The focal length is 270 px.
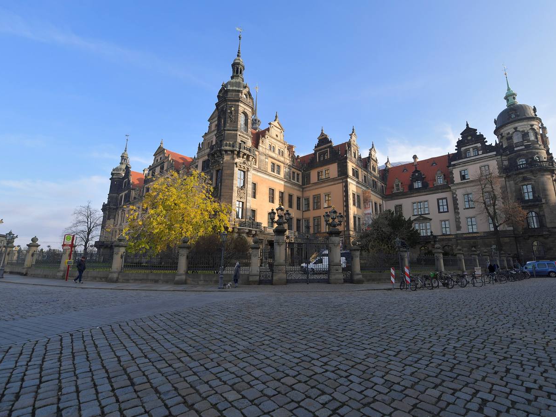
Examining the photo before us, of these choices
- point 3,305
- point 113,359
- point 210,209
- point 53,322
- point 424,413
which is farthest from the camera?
point 210,209

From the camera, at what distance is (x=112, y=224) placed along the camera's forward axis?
65985 mm

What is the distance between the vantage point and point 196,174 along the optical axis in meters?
25.8

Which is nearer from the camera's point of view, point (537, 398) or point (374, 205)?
point (537, 398)

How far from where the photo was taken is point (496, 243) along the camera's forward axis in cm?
3688

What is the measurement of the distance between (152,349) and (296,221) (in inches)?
1563

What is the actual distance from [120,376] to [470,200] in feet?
160

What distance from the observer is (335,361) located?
4.12 m

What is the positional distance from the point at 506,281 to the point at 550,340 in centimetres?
2051

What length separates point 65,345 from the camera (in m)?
5.09

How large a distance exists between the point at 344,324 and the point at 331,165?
126 ft

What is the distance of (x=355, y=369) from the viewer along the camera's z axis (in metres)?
3.81

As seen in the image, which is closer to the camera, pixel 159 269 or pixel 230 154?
pixel 159 269

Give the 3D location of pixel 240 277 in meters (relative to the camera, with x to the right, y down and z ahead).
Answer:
(-2.39, 4.43, 17.67)

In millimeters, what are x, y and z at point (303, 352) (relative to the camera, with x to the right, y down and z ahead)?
(426, 2391, 4539)

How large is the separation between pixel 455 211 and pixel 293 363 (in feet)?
153

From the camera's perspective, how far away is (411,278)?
16.1 m

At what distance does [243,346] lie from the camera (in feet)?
16.2

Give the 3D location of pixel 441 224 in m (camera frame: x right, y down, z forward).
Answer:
(26.37, 2.48, 43.23)

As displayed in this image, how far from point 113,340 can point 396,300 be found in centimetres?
945

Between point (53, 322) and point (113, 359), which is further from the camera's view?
point (53, 322)

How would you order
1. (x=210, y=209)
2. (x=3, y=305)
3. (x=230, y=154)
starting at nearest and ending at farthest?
(x=3, y=305) < (x=210, y=209) < (x=230, y=154)

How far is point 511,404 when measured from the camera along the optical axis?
2791 mm
